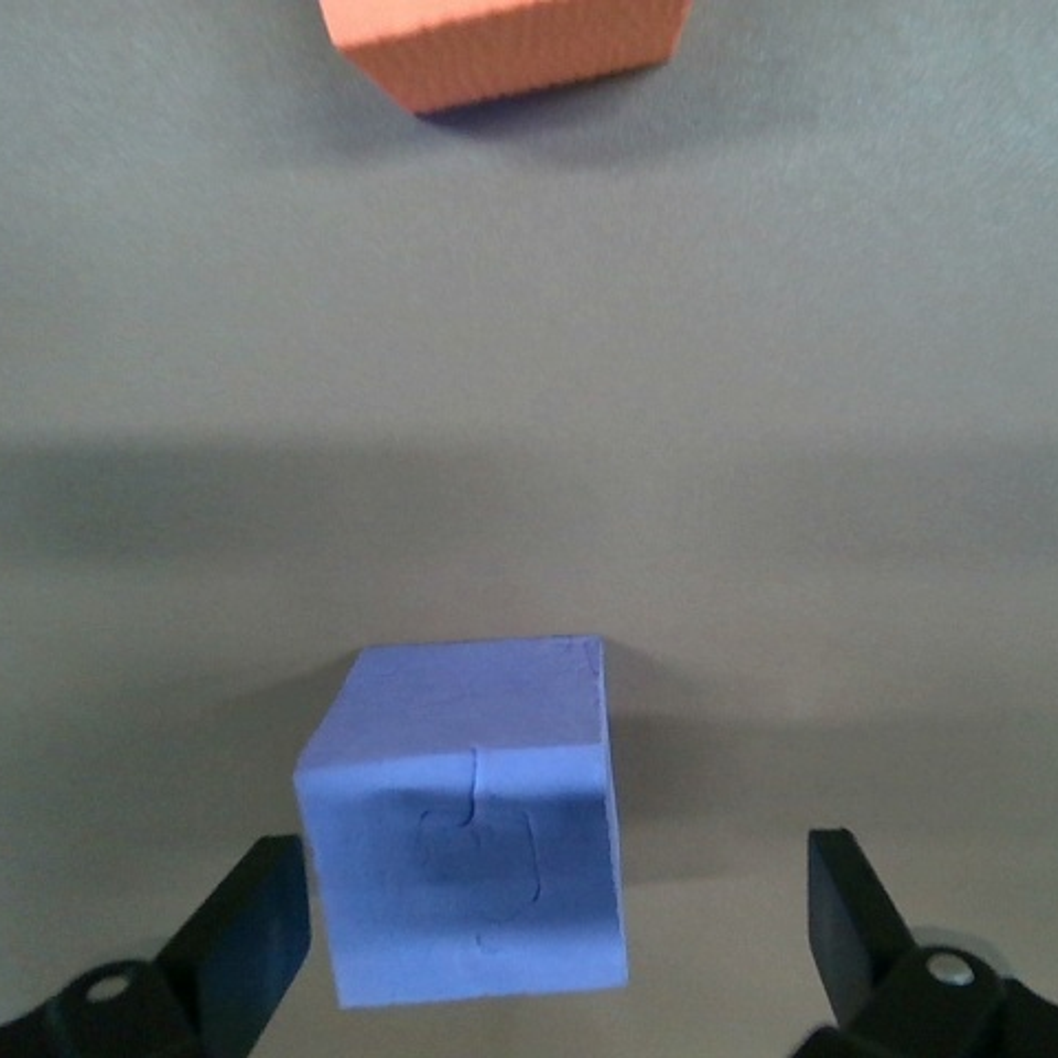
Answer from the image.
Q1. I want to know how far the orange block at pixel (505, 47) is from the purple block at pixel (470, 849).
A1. 5.9 in

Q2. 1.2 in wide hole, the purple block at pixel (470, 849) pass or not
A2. nope

